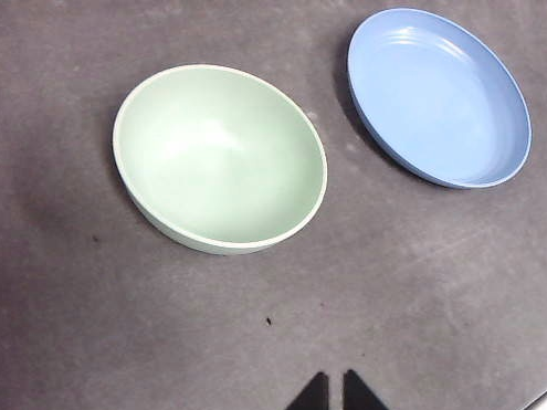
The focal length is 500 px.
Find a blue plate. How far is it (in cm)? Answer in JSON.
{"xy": [440, 97], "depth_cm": 50.4}
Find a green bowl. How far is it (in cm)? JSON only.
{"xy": [219, 157], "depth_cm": 37.6}
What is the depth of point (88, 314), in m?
0.309
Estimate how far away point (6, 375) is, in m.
0.280
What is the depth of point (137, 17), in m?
0.403
